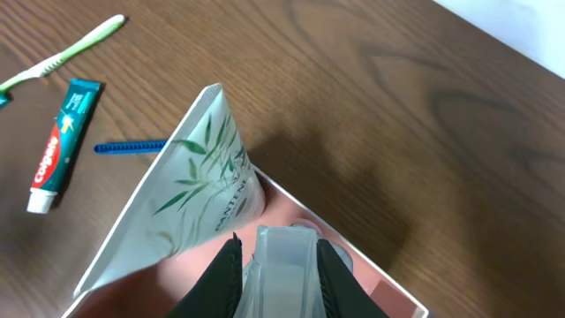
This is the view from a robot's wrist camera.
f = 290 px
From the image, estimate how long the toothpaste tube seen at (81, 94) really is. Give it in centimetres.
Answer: close to 14.6 cm
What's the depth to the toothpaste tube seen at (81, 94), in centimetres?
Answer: 30.7 cm, roughly.
